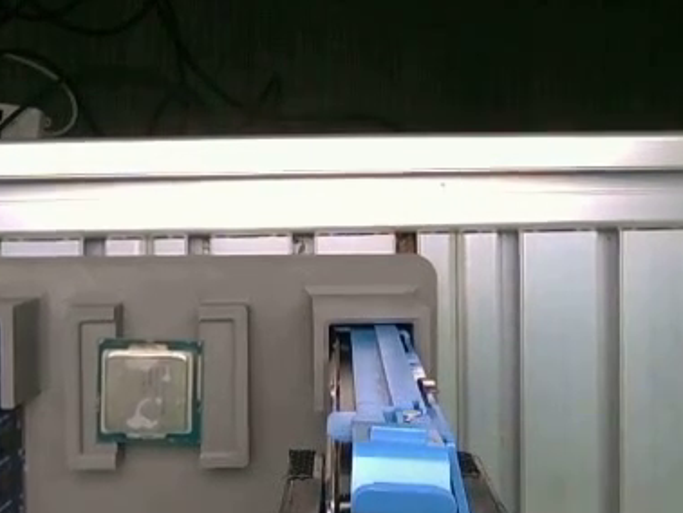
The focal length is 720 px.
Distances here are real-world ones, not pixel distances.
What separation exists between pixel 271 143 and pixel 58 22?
95.0 cm

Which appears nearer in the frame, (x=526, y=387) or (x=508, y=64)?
(x=526, y=387)

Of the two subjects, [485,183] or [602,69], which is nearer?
[485,183]

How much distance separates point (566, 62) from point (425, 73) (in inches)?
8.83

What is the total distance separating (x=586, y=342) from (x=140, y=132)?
92.6 cm

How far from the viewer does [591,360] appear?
285mm

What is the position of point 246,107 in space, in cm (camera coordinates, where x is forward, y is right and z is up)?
(108.6, -14.5, 23.0)

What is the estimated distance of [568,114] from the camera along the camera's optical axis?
3.631 ft

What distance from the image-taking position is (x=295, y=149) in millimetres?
274

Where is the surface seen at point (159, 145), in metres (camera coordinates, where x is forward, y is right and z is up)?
(0.271, -0.069, 0.043)

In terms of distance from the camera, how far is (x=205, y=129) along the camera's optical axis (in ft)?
3.567

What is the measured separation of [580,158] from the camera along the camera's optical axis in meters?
0.277

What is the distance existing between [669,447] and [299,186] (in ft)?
0.592

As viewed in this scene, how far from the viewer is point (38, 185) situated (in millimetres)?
272

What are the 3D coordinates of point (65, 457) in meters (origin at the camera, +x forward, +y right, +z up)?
(0.269, -0.102, -0.074)

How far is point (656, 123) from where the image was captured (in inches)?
43.89

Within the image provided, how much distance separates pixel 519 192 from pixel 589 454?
108mm

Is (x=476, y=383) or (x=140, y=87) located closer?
(x=476, y=383)

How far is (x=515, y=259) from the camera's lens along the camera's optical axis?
0.281 m

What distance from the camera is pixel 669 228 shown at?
0.925ft

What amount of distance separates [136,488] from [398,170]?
0.509 ft
